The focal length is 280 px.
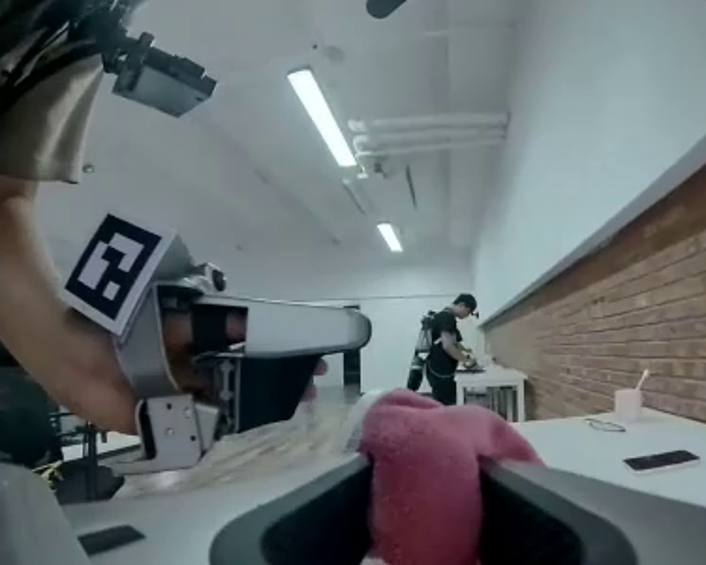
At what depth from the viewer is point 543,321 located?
168.5 centimetres

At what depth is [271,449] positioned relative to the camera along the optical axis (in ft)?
8.375

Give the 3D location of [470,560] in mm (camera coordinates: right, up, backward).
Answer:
(34, -96, -65)

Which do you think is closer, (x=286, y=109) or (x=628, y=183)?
(x=628, y=183)

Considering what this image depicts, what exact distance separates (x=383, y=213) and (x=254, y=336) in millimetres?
3737

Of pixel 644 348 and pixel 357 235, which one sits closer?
pixel 644 348

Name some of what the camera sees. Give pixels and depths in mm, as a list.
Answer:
- red cloth [427,520]: 73 mm
- phone [659,460]: 269 mm

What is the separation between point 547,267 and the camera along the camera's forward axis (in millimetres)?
1301

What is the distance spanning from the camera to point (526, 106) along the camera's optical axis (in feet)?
4.583

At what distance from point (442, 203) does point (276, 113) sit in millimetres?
2342

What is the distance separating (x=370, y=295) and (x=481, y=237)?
2275mm

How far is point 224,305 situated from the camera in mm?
175

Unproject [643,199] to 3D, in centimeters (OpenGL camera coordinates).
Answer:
(80.6, 27.3, -53.7)

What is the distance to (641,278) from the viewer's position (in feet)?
2.135

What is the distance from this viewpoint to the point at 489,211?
3043 millimetres

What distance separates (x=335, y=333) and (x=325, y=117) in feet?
7.756

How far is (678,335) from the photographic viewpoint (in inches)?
18.13

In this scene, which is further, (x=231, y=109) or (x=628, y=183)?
(x=231, y=109)
